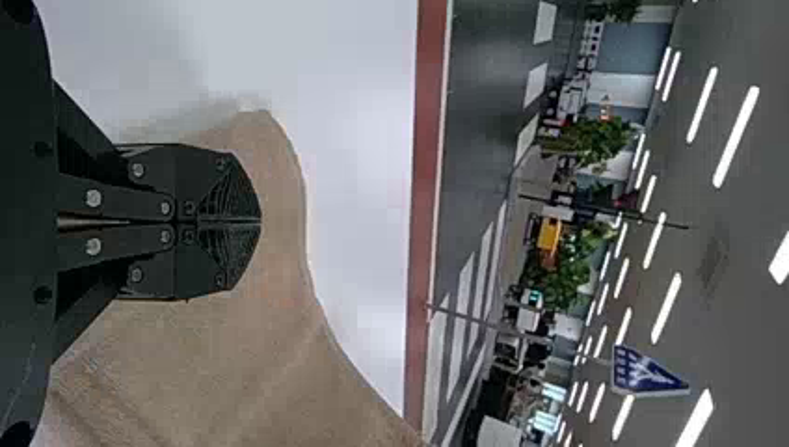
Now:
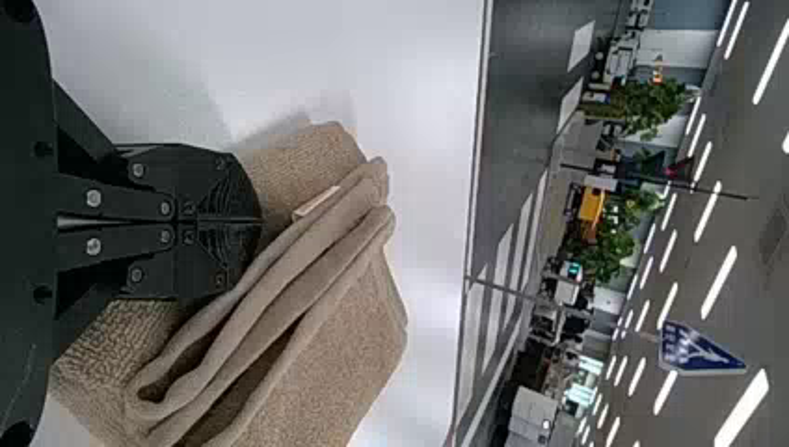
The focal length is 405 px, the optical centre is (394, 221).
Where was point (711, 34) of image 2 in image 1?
[651, 78]
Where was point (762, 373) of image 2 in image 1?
[706, 393]
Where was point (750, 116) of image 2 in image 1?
[686, 154]
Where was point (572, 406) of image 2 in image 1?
[537, 435]
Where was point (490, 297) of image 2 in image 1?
[453, 325]
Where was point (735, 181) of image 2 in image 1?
[677, 212]
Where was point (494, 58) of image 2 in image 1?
[451, 95]
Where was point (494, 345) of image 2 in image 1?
[457, 374]
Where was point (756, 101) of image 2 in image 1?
[690, 141]
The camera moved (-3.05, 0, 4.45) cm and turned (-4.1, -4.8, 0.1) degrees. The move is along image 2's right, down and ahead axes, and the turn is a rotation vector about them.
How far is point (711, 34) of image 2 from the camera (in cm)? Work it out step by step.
In image 1: (651, 78)
Lens distortion: small
With the camera's turn undone = (651, 78) rotated by (4.1, 4.8, -0.1) degrees = (710, 34)
Disparity in x = 710 - 711 = -1 px, too small to triangulate
Depth by eye ≈ 1081.7 cm
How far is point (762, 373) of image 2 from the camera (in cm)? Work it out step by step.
In image 1: (706, 393)
Lens distortion: small
With the camera's turn undone = (706, 393) rotated by (4.1, 4.8, -0.1) degrees = (754, 370)
Disparity in x = 754 - 762 = -8 px, too small to triangulate
Depth by eye ≈ 391.8 cm
